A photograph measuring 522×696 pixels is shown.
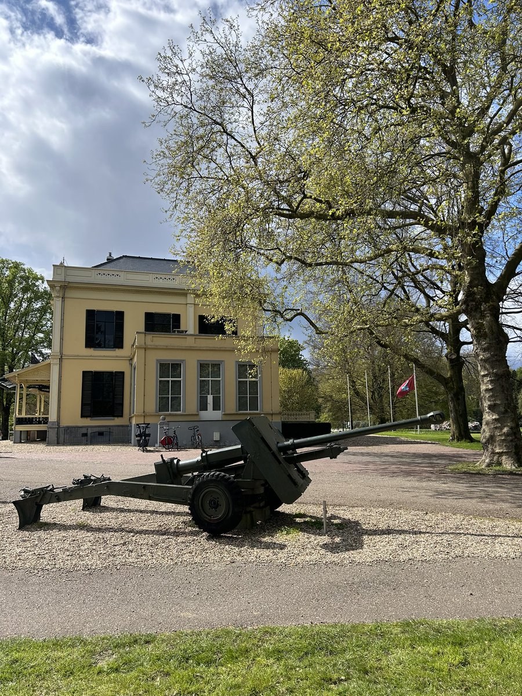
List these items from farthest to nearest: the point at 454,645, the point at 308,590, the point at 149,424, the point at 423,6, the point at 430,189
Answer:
the point at 149,424, the point at 430,189, the point at 423,6, the point at 308,590, the point at 454,645

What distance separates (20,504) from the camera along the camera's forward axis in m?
6.42

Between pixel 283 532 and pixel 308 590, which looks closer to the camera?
pixel 308 590

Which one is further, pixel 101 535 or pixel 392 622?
pixel 101 535

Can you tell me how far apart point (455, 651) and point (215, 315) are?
15.4 meters

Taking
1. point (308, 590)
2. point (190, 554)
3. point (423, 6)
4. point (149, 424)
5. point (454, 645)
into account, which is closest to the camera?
point (454, 645)

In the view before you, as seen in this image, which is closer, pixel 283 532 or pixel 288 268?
pixel 283 532

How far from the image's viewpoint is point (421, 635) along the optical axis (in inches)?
126

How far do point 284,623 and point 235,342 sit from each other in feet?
62.0

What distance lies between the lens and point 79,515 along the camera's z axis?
712 cm

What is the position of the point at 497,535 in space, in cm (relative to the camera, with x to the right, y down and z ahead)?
(287, 226, 583)

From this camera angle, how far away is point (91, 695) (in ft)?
8.34

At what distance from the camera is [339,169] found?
9859 millimetres

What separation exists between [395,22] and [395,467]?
418 inches

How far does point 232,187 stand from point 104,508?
327 inches

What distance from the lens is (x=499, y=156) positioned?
1266 cm

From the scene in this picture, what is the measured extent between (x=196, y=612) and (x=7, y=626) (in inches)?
53.6

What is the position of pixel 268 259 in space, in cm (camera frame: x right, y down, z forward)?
(23, -264, 1438)

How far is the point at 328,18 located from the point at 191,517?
377 inches

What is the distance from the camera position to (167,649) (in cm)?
306

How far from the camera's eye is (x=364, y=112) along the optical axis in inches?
380

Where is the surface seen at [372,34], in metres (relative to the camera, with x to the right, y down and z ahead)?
(2.02, -5.71, 8.77)

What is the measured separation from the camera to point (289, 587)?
166 inches
